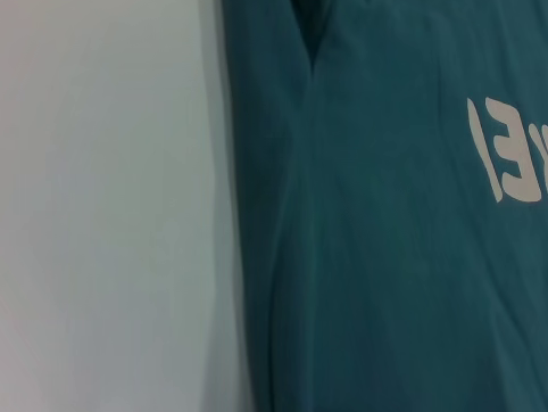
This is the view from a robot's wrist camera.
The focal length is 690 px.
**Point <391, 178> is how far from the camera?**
263 mm.

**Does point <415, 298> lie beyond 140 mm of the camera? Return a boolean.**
True

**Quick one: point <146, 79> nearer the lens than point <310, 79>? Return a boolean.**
True

